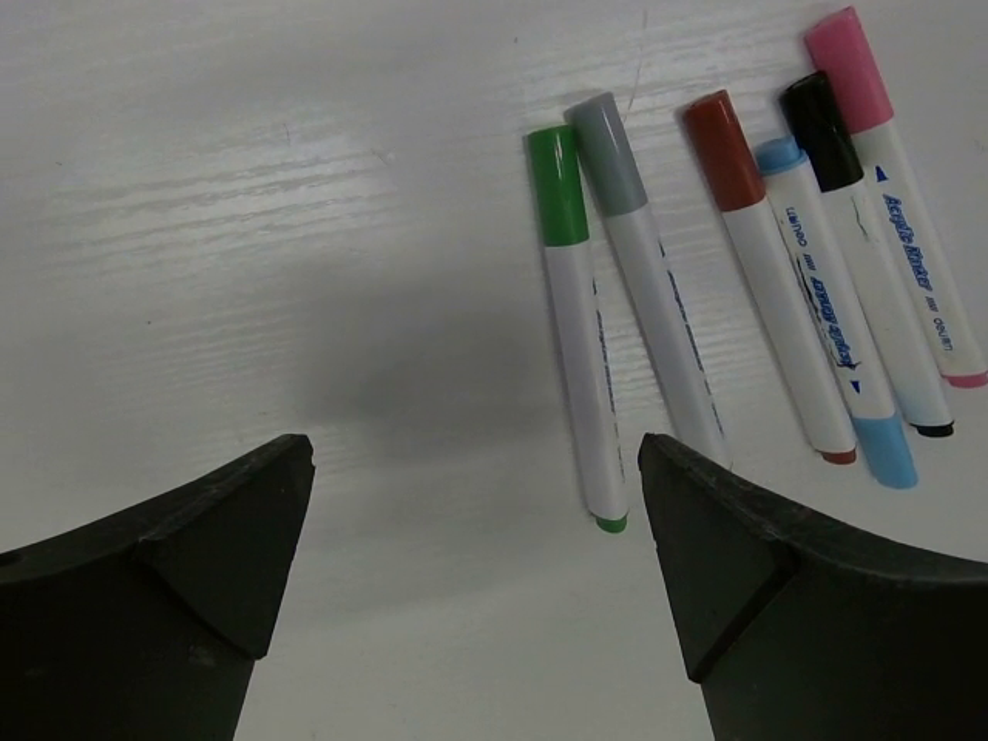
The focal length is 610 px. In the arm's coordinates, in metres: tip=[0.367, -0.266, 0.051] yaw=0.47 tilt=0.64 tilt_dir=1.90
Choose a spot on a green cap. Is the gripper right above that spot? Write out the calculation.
Green cap: at (550, 145)
Where the gripper would land: (466, 403)
Error right in the image ≈ 0.022 m
Error up in the image ≈ 0.073 m
Image right, in the arm's axes = (cos(yaw), sin(yaw)) = (cos(0.47), sin(0.47)) = (0.892, 0.453)
Image up, in the arm's axes = (-sin(yaw), cos(yaw)) = (-0.453, 0.892)
Move = error right × image right + error up × image up = 0.022 × (0.892, 0.453) + 0.073 × (-0.453, 0.892) = (-0.013, 0.075) m
Goal = tip + move = (0.367, -0.266) + (-0.013, 0.075) = (0.354, -0.191) m
Length of the move = √((-0.013)² + 0.075²) = 0.076 m
Lined up (within 0.02 m)? 0.076 ≥ 0.02, so no
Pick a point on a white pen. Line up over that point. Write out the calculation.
White pen: at (609, 165)
Where the gripper would land: (466, 403)
Error right in the image ≈ 0.038 m
Error up in the image ≈ 0.068 m
Image right, in the arm's axes = (cos(yaw), sin(yaw)) = (cos(0.47), sin(0.47)) = (0.892, 0.453)
Image up, in the arm's axes = (-sin(yaw), cos(yaw)) = (-0.453, 0.892)
Move = error right × image right + error up × image up = 0.038 × (0.892, 0.453) + 0.068 × (-0.453, 0.892) = (0.003, 0.078) m
Goal = tip + move = (0.367, -0.266) + (0.003, 0.078) = (0.370, -0.188) m
Length of the move = √(0.003² + 0.078²) = 0.078 m
Lined up to begin with (within 0.02 m)? 0.078 ≥ 0.02, so no
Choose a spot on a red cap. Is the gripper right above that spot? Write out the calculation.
Red cap: at (715, 131)
Where the gripper would land: (466, 403)
Error right in the image ≈ 0.067 m
Error up in the image ≈ 0.076 m
Image right, in the arm's axes = (cos(yaw), sin(yaw)) = (cos(0.47), sin(0.47)) = (0.892, 0.453)
Image up, in the arm's axes = (-sin(yaw), cos(yaw)) = (-0.453, 0.892)
Move = error right × image right + error up × image up = 0.067 × (0.892, 0.453) + 0.076 × (-0.453, 0.892) = (0.025, 0.098) m
Goal = tip + move = (0.367, -0.266) + (0.025, 0.098) = (0.392, -0.168) m
Length of the move = √(0.025² + 0.098²) = 0.101 m
Lined up (within 0.02 m)? 0.101 ≥ 0.02, so no
